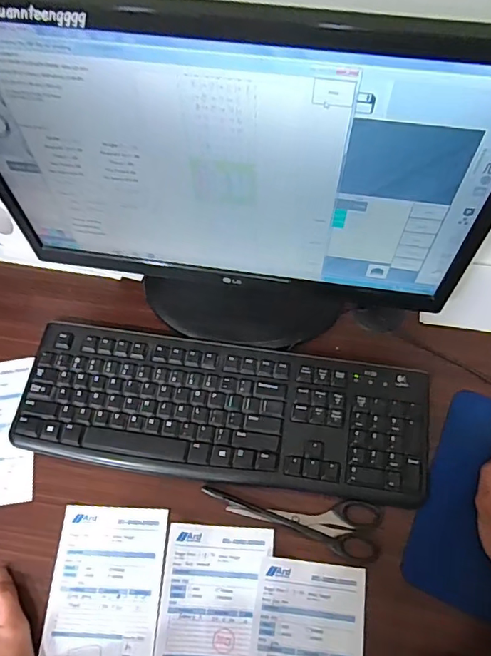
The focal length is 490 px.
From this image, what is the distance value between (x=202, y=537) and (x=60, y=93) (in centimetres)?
40.6

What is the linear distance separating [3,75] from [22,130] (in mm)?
47

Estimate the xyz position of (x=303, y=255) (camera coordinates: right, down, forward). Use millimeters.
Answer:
(56, -69, 475)

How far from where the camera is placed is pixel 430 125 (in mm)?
330

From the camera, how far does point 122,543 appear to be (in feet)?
1.583

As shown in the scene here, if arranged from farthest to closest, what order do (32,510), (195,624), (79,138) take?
(32,510)
(195,624)
(79,138)

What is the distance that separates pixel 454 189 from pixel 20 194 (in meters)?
0.381

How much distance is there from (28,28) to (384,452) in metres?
0.457

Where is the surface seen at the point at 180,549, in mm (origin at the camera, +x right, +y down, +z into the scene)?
(-64, 219, 474)

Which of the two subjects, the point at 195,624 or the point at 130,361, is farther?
the point at 130,361

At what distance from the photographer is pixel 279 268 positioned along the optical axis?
1.642 ft

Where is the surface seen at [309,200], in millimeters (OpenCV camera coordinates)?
(53, -105, 411)

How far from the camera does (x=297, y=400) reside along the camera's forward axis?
52.6 cm

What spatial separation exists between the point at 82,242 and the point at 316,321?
0.270 metres

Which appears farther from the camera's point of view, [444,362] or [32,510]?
[444,362]

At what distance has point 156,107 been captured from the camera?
14.20 inches

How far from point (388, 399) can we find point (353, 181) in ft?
0.805

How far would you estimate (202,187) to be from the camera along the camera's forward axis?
42.1cm

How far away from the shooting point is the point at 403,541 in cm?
47.1

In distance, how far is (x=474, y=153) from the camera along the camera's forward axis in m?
0.344

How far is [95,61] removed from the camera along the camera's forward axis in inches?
13.29

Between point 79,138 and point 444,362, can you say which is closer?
point 79,138

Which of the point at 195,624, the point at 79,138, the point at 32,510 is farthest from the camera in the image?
the point at 32,510
